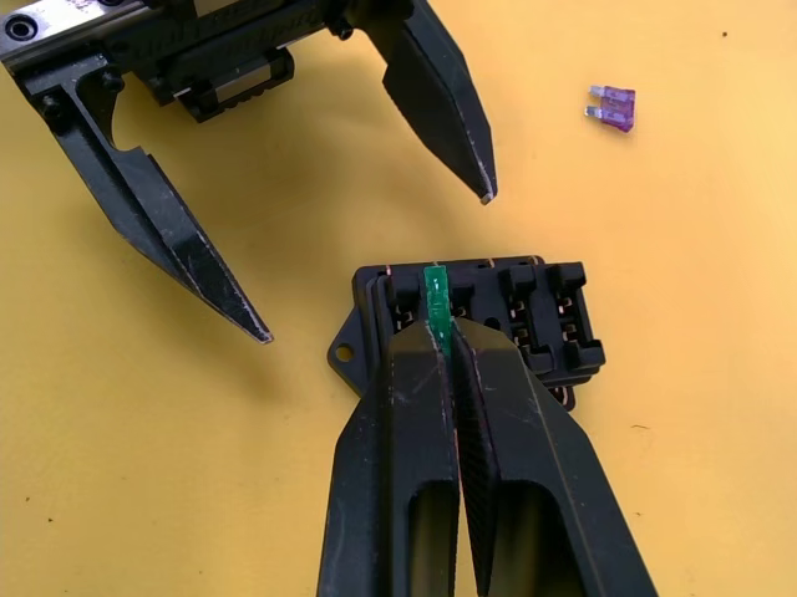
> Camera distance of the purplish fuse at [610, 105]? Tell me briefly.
From where the picture was taken, the purplish fuse at [610, 105] is about 18.4 centimetres away.
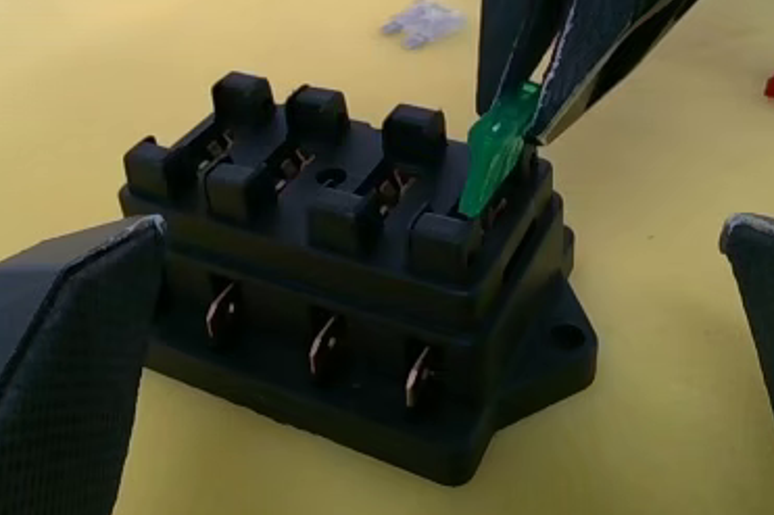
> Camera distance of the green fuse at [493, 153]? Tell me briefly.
From where the picture was taken, the green fuse at [493, 153] is about 11.3 centimetres away.
